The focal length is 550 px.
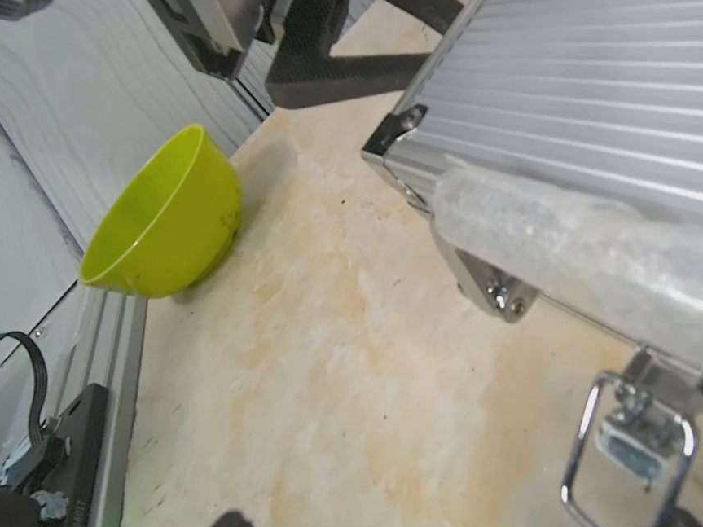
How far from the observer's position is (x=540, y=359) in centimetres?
15.5

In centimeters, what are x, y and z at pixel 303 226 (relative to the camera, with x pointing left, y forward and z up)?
(2.3, 30.7, 2.0)

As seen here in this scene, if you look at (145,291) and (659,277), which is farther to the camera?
(145,291)

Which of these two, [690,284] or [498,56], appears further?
[498,56]

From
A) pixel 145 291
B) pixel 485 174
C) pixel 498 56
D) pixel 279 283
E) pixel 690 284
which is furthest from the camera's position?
pixel 145 291

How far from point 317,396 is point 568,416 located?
10.9 centimetres

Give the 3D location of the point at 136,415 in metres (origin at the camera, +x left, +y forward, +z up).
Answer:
(0.111, 0.333, -0.075)

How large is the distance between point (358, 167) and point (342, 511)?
16.6 centimetres

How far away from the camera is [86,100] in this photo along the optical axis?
54.1 centimetres

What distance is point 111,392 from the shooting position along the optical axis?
14.16 inches

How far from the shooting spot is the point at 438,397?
0.584 feet

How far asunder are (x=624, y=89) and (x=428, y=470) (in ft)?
0.39

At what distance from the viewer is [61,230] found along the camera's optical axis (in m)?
0.58

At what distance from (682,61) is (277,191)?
0.940 feet

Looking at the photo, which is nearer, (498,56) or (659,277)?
(659,277)

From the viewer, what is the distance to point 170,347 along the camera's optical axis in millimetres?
344

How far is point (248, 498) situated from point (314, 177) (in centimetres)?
16.6

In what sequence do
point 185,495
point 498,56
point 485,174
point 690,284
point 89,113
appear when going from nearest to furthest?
point 690,284
point 485,174
point 498,56
point 185,495
point 89,113

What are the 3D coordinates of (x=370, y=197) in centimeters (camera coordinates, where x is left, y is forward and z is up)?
(-1.1, 27.2, 3.1)

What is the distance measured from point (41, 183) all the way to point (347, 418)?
0.47 meters

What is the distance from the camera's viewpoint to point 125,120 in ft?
1.78

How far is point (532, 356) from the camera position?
158 mm

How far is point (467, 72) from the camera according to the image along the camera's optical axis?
5.03 inches
